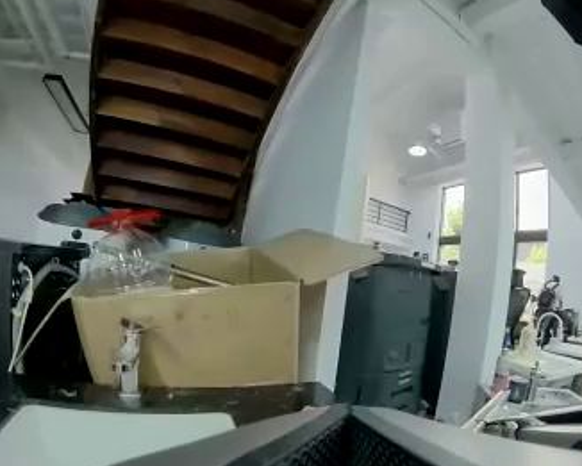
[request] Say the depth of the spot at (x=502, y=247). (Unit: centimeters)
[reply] Somewhere near 112.0 centimeters.
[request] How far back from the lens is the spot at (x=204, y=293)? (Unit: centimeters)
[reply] I'd say 59.5 centimeters.
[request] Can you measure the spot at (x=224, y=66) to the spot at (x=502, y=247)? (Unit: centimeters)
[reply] About 191.3 centimeters apart.
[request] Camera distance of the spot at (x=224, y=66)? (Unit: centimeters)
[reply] Its depth is about 161.5 centimeters.
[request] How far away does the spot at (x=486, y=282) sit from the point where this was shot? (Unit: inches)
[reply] Approximately 44.0 inches.
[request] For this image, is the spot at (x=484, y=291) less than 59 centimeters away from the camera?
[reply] No.
